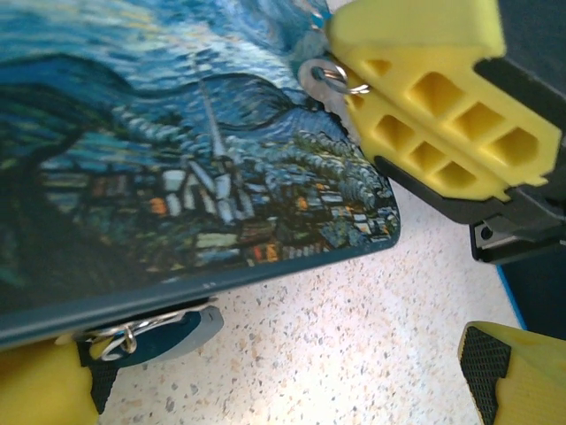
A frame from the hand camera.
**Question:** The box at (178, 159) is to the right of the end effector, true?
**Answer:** No.

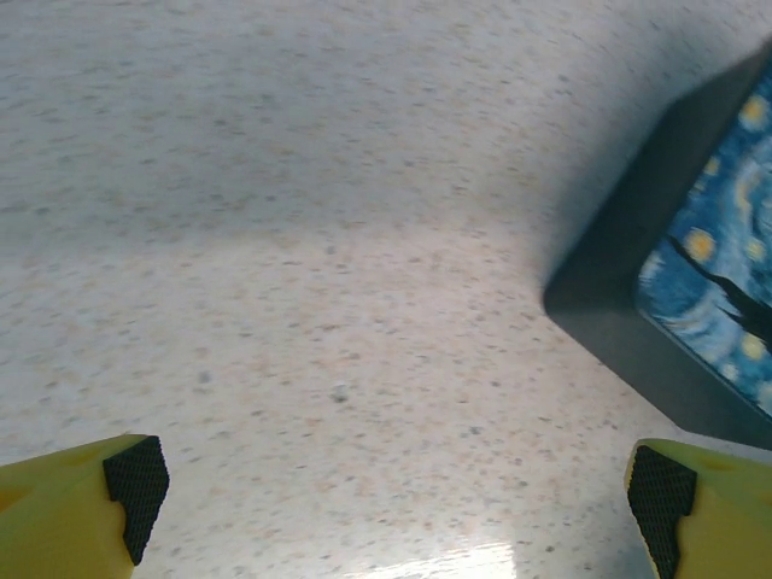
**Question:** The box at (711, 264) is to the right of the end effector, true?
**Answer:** Yes.

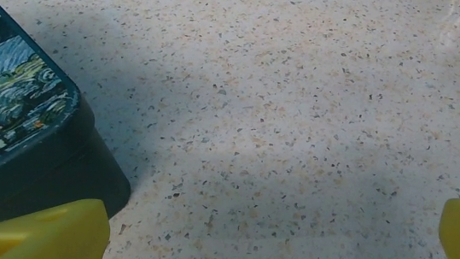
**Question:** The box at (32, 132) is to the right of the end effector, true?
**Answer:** No.

